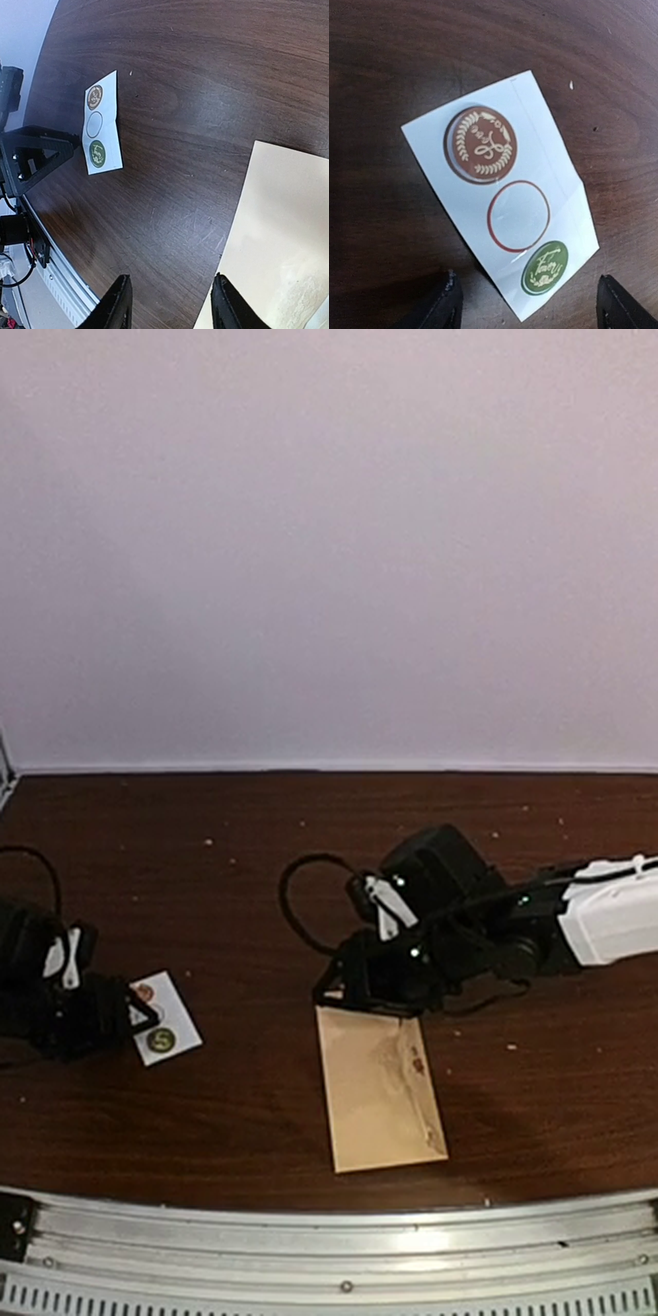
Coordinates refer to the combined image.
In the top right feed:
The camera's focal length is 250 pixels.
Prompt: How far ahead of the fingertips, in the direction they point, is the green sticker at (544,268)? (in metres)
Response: 0.024 m

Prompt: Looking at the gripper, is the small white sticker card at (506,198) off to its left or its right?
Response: Left

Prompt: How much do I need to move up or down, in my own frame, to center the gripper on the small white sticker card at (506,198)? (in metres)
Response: 0.028 m up

